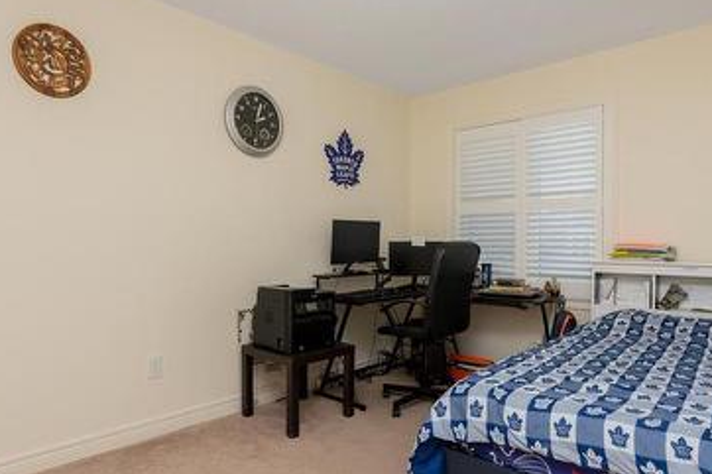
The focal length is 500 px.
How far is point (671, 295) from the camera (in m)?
3.111
